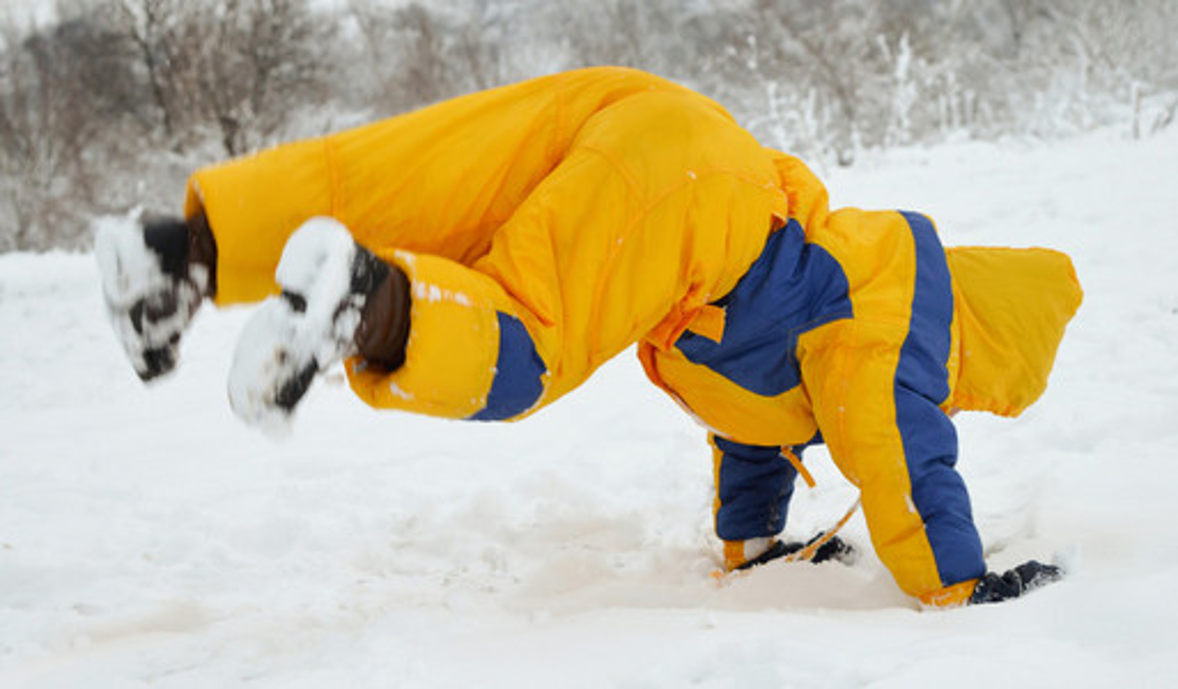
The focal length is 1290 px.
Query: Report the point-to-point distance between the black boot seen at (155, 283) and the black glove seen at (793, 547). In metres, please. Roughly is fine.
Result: 1.1 metres
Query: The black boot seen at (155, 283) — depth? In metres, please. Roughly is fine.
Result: 1.4 metres
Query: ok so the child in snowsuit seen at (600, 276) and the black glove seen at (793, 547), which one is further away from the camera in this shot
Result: The black glove
